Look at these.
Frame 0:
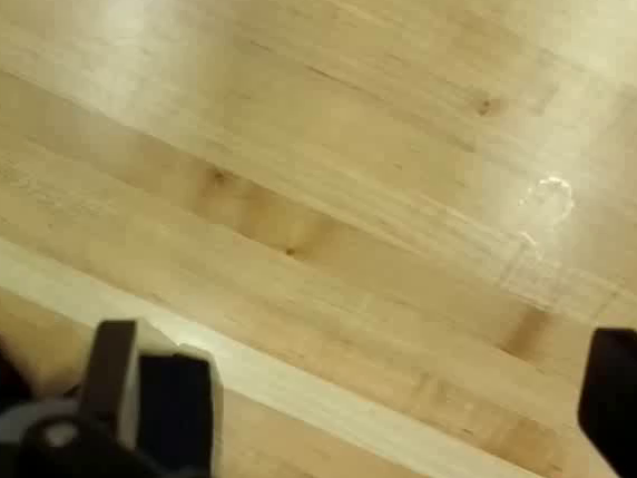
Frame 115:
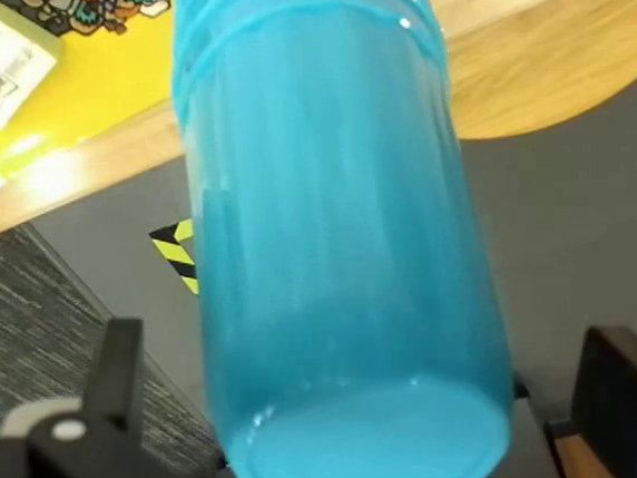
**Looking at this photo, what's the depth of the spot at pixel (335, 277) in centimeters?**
approx. 13.8 cm

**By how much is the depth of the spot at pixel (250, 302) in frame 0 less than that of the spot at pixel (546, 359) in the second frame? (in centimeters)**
172.6 cm

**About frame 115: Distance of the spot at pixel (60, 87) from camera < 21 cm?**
no

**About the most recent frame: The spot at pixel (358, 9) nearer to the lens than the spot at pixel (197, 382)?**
yes

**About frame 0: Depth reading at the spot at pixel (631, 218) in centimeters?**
approx. 38.1 cm

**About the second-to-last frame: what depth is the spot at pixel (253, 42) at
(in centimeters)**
approx. 35.9 cm

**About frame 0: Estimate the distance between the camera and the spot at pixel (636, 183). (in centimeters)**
approx. 37.6 cm

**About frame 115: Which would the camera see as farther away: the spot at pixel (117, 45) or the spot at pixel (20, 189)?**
the spot at pixel (20, 189)

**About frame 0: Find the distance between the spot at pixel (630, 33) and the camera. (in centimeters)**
approx. 35.7 cm

